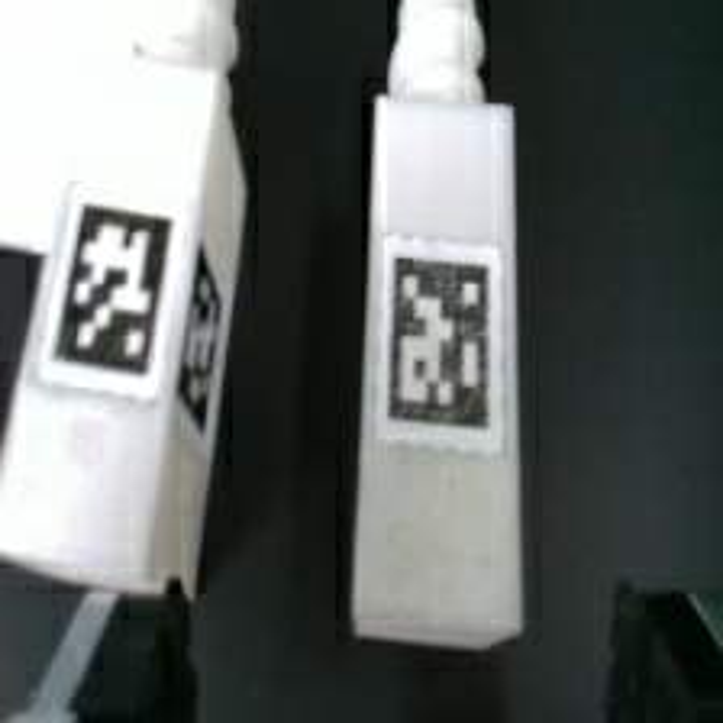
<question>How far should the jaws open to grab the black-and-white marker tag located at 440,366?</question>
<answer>about 23 millimetres</answer>
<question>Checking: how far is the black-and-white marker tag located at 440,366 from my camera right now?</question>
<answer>about 98 millimetres</answer>
